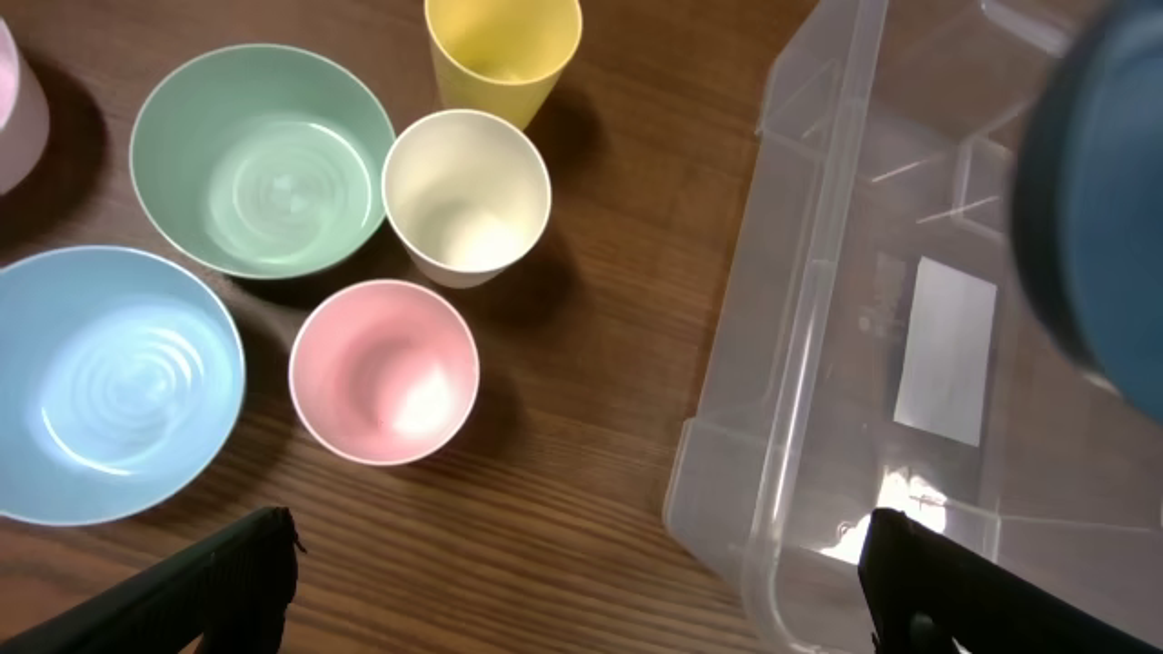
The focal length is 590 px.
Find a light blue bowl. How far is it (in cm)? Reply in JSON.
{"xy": [122, 369], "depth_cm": 29.2}
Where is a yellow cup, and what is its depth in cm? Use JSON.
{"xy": [506, 42], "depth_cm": 34.8}
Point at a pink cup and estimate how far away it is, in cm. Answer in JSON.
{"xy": [386, 364], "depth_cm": 31.8}
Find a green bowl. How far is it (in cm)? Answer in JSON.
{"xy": [264, 135], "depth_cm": 32.6}
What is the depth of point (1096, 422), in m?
0.444
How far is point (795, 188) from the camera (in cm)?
30.5
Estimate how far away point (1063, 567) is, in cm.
36.7
